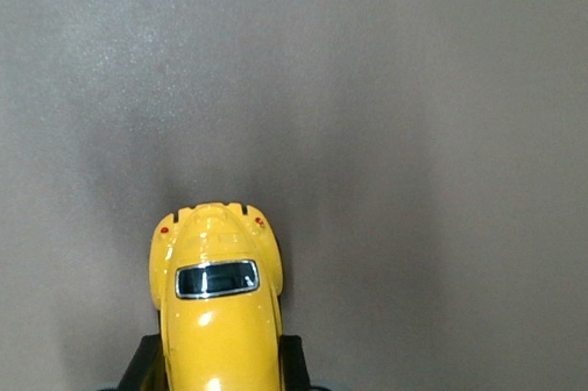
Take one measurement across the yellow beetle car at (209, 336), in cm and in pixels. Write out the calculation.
Actual span ~ 3.8 cm
Edge pixels: (162, 337), (278, 335)
Span in pixels = sqrt((278 - 162)**2 + (337 - 335)**2) = 116 px
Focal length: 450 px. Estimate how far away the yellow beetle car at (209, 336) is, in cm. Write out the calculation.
Distance = focal length * actual span / span in pixels = 450 * 3.8 / 116 = 14.7 cm
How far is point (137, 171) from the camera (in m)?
0.168
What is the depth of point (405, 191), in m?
0.178
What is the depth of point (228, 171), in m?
0.171
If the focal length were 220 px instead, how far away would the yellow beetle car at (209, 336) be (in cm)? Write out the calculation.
Distance = focal length * actual span / span in pixels = 220 * 3.8 / 116 = 7.2 cm
